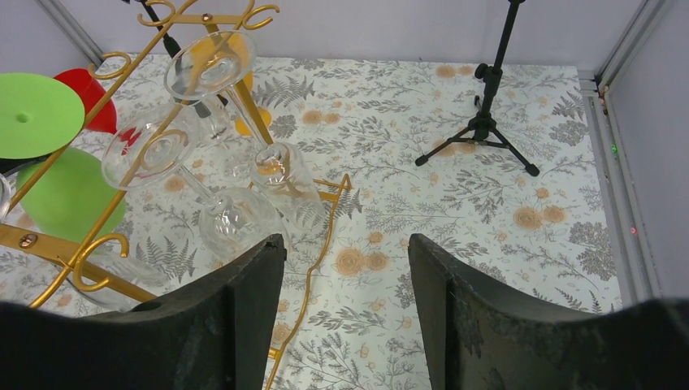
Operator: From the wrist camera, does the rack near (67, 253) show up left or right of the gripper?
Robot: left
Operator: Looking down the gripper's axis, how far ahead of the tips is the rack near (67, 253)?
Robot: 0.9 inches
